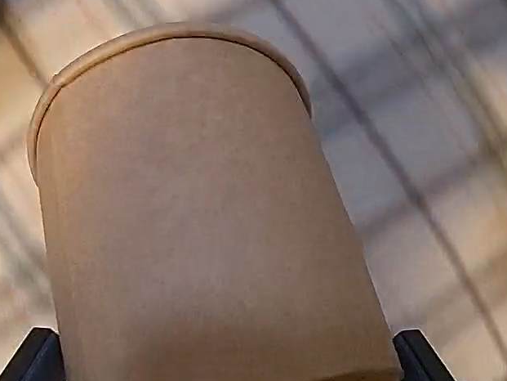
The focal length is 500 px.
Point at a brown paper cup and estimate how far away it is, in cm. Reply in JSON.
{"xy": [214, 295], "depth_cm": 8.6}
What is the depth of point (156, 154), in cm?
10.1
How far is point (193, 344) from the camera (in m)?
0.082
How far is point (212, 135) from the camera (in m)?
0.103
